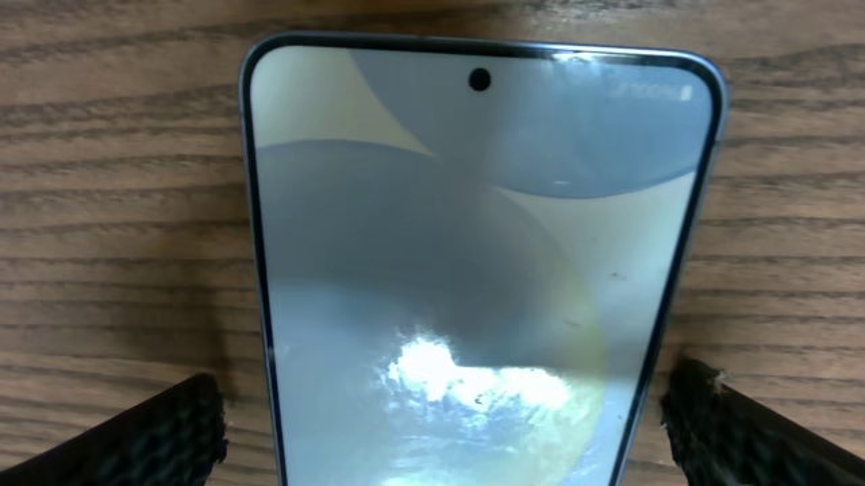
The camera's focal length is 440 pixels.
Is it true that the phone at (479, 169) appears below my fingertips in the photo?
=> no
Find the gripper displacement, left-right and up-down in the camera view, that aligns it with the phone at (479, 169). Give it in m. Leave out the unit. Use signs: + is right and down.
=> (0.009, -0.050)
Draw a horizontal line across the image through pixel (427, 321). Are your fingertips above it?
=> no
